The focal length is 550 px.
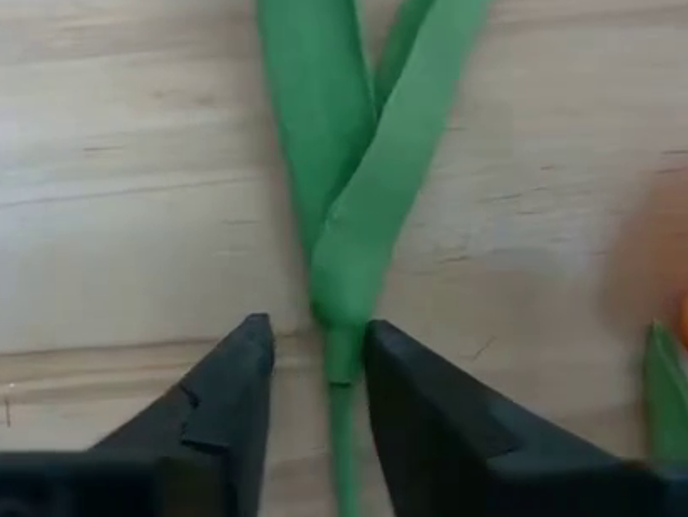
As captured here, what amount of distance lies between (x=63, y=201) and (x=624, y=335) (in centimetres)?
10.1

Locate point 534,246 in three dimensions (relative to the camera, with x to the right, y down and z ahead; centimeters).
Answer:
(3.2, -0.2, 9.7)

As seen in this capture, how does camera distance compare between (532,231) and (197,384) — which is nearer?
(197,384)

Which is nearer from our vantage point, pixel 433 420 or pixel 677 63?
pixel 433 420

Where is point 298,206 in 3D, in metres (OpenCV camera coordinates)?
(-0.008, -0.009, 0.091)

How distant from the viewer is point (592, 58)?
0.093 metres

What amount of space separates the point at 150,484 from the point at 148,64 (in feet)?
0.242

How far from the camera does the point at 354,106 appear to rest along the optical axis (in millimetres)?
91

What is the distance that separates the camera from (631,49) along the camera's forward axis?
3.70 inches

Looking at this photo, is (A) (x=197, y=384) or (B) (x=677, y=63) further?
(B) (x=677, y=63)

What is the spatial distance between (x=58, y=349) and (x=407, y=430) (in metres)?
0.063

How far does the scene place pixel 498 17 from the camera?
0.298 feet

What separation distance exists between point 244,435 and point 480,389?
0.109 feet

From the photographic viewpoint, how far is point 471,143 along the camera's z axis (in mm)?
94

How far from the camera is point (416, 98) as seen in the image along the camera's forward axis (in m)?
0.091

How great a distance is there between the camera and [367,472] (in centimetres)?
10.1

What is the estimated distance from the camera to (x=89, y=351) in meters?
0.094

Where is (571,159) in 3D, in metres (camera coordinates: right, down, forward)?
(0.037, -0.016, 0.095)

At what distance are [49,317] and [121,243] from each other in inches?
0.76

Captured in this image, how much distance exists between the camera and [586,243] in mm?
97
